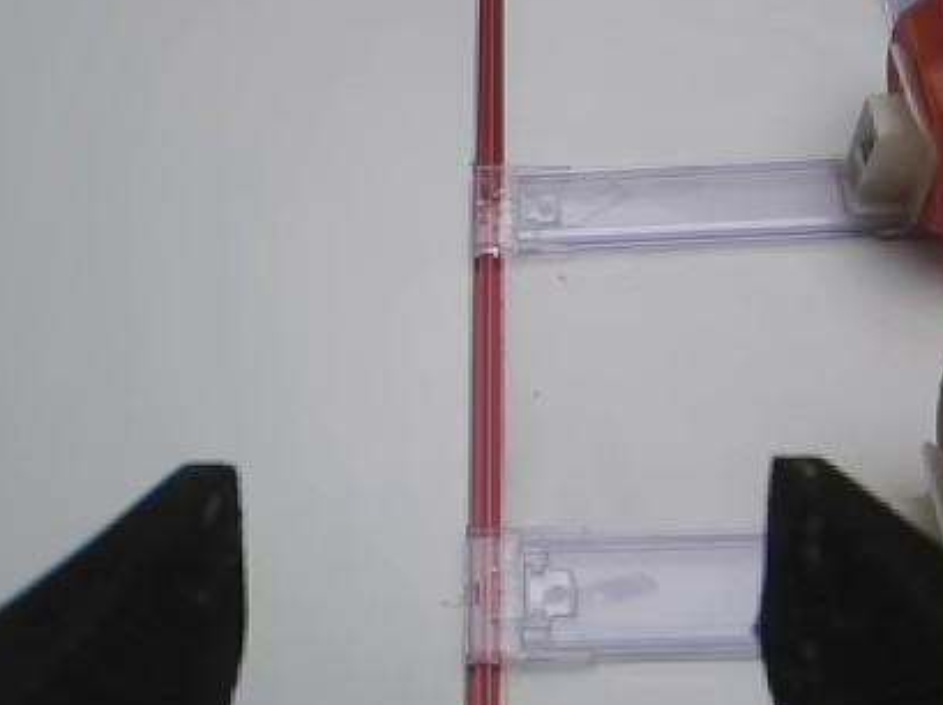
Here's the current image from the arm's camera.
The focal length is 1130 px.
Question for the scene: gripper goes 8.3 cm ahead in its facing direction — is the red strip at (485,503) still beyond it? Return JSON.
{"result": true}
